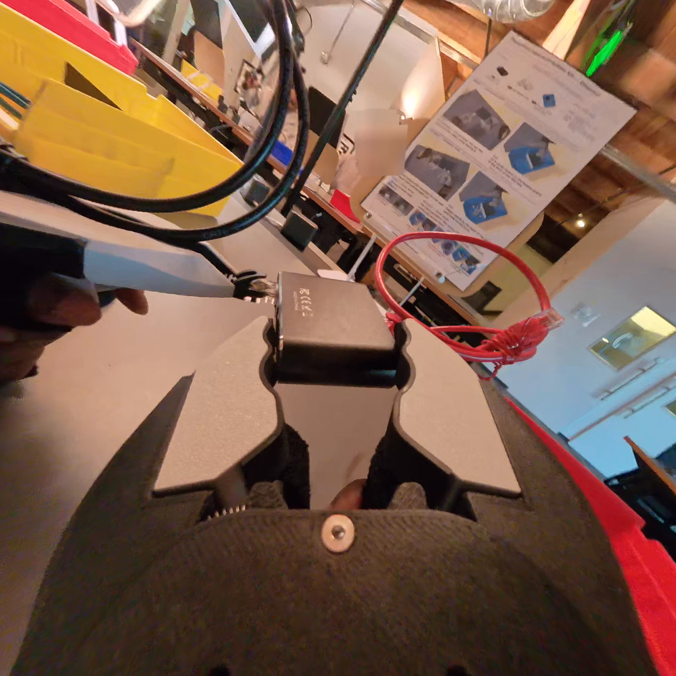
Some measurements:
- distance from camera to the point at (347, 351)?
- Roughly 0.115 m.
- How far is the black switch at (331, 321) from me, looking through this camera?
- Roughly 0.126 m.
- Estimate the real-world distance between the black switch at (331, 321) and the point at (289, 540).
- Roughly 0.088 m.
